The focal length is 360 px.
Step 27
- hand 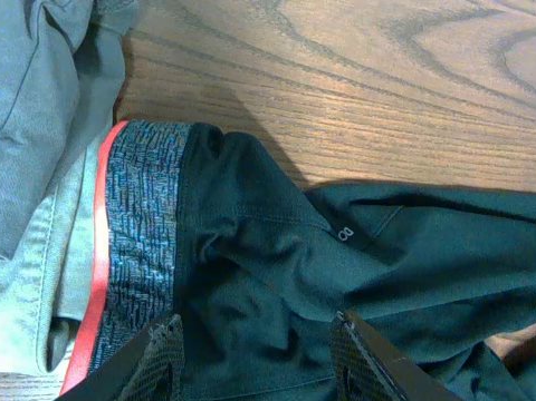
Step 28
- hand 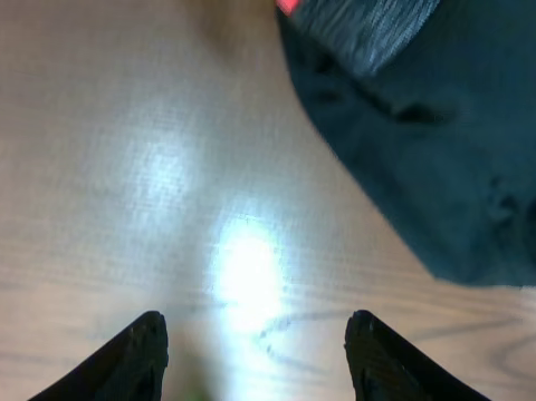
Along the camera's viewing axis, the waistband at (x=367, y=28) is 11 cm out.
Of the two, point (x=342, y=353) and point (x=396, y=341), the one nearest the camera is point (x=396, y=341).
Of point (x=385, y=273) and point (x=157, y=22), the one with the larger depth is point (x=385, y=273).
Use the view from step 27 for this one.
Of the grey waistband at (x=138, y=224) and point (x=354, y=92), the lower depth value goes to the grey waistband at (x=138, y=224).
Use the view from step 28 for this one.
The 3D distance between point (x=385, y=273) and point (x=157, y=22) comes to 21 cm.
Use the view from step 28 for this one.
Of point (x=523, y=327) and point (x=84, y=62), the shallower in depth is point (x=84, y=62).
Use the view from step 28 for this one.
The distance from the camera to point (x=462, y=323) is 29 cm.
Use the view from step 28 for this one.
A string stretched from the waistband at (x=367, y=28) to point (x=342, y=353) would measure 25 cm.
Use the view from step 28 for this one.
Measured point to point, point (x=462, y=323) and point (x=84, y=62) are 31 cm apart.
